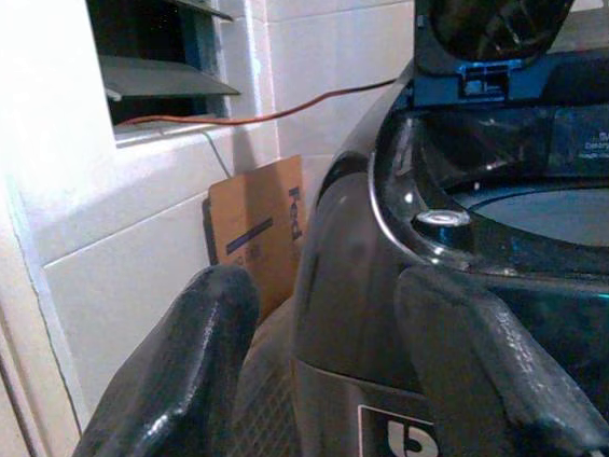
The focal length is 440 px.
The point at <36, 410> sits 45 cm from the camera.
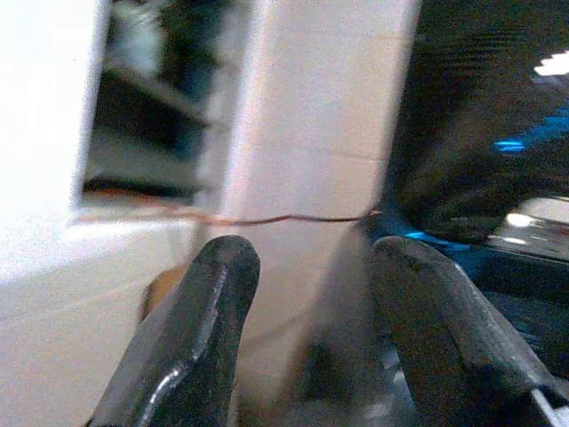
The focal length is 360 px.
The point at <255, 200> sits 101 cm from the camera.
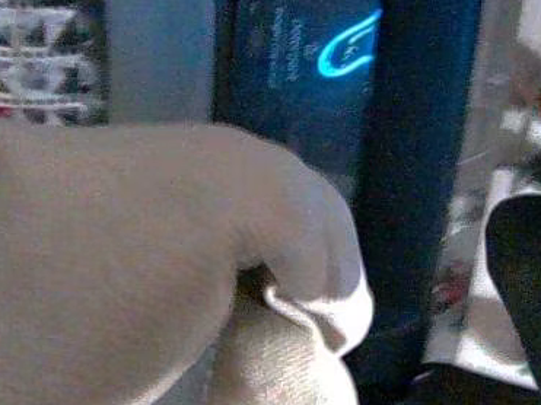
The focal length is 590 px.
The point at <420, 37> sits 33 cm from the camera.
